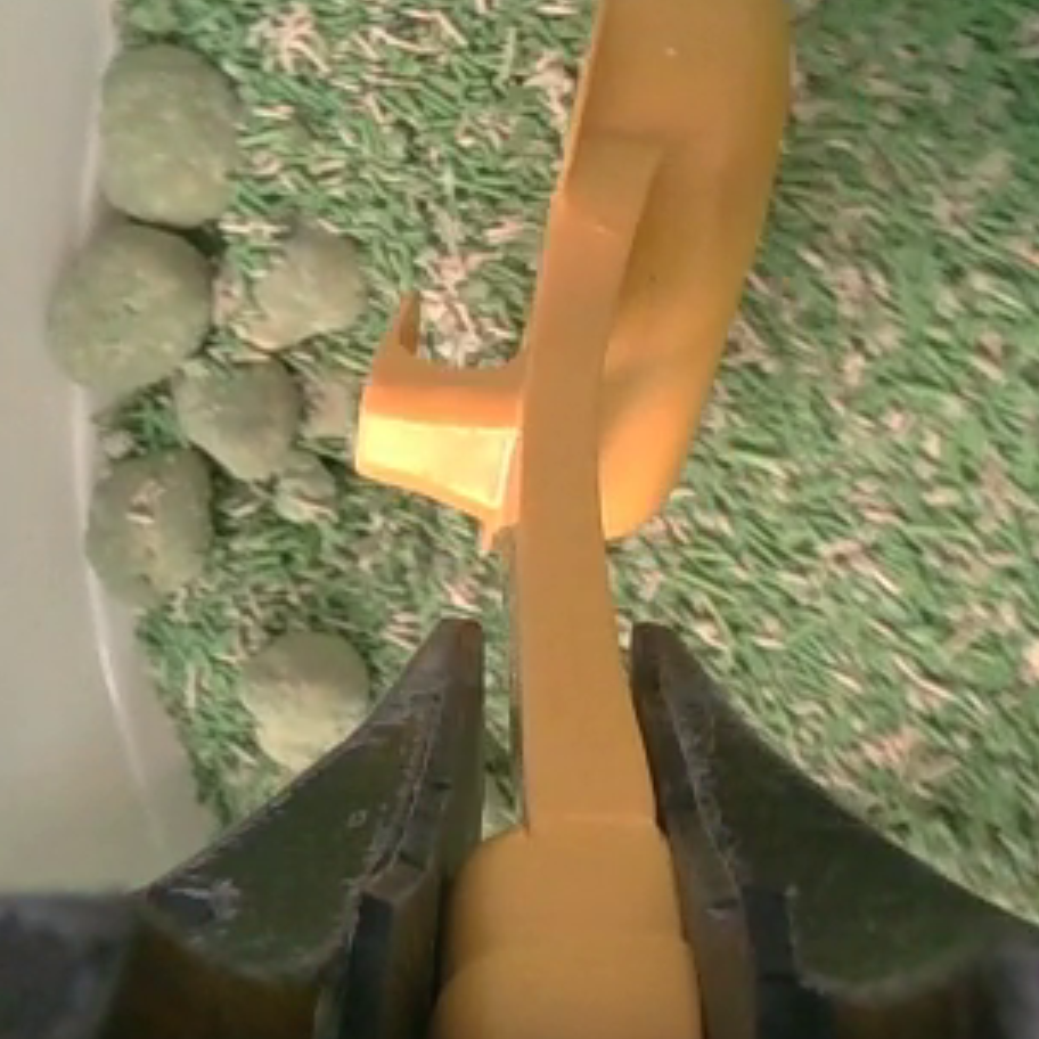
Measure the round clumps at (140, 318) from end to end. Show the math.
True size ~ 3.3 cm
Opposite edges: (72, 259), (186, 358)
Size in the image = sqrt((186 - 72)**2 + (358 - 259)**2) = 151 px
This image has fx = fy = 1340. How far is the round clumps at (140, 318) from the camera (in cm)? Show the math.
Distance from the camera = focal length * true size / size in the image = 1340 * 3.3 / 151 = 29.3 cm
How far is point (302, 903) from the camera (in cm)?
7.6
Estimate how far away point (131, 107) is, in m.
0.266
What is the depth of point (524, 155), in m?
0.251
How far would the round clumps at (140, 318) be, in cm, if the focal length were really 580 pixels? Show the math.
Distance from the camera = focal length * true size / size in the image = 580 * 3.3 / 151 = 12.7 cm
